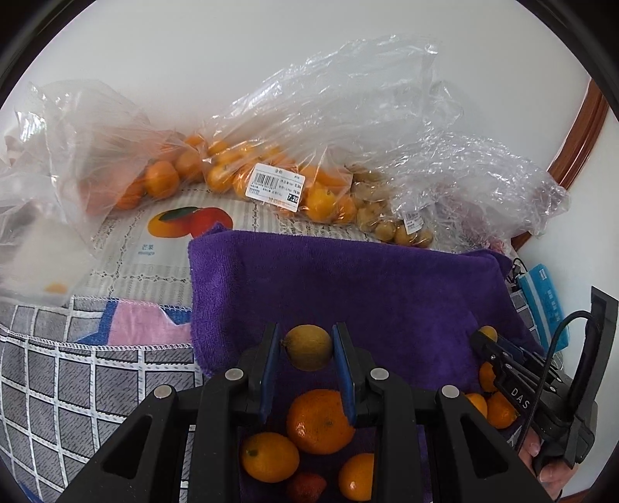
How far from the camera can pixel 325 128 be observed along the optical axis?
0.687ft

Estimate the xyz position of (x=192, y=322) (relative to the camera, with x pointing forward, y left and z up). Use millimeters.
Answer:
(122, 64, -30)

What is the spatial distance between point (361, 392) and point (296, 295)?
0.108 m

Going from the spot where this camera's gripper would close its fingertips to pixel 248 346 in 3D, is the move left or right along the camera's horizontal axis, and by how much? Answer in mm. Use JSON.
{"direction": "left", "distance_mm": 34}

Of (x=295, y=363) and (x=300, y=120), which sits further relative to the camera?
(x=300, y=120)

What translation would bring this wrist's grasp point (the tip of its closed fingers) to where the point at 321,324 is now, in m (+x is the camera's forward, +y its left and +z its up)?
(0.042, -0.012, -0.006)

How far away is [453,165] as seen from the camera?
0.208 meters

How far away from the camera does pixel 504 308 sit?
21.9cm

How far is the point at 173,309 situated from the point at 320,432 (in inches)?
5.00

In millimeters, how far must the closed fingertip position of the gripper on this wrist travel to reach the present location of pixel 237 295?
46

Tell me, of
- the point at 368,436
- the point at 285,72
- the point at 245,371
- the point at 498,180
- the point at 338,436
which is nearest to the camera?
the point at 245,371

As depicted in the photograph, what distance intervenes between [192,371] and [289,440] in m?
0.072

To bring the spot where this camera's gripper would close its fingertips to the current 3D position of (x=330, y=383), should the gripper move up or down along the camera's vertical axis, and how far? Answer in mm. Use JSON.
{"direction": "down", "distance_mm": 43}

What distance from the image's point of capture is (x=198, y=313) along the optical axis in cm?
12.5

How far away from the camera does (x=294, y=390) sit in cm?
13.9

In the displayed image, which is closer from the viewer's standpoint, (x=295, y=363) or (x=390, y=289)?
(x=295, y=363)

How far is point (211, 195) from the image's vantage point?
230mm

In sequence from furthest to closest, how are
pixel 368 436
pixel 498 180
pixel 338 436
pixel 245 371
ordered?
pixel 498 180
pixel 368 436
pixel 338 436
pixel 245 371

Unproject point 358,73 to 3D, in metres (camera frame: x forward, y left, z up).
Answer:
(0.163, -0.049, 0.183)

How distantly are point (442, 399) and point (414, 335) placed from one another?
5.53 inches

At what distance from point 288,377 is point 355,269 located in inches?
3.95

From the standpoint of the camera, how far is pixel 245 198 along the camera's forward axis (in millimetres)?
230

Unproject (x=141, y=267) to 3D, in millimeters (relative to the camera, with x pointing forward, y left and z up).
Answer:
(160, 133, 2)

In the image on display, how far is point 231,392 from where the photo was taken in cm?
6.9

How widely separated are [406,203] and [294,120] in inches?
5.62

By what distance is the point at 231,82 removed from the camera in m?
0.204
